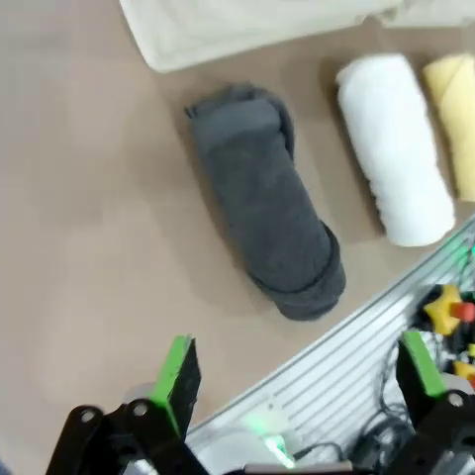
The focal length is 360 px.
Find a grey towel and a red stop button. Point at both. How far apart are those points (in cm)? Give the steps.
Grey towel: at (268, 233), depth ≈ 27.2 cm
Red stop button: at (455, 312), depth ≈ 65.7 cm
Offset in the image plane ≈ 37.5 cm
Depth offset = 65.7 - 27.2 = 38.5 cm
Distance = √(offset in the image plane² + depth offset²) = √(37.5² + 38.5²) = 53.7 cm
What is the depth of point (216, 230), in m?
0.314
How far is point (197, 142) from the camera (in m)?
0.259
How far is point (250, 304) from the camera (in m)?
0.338
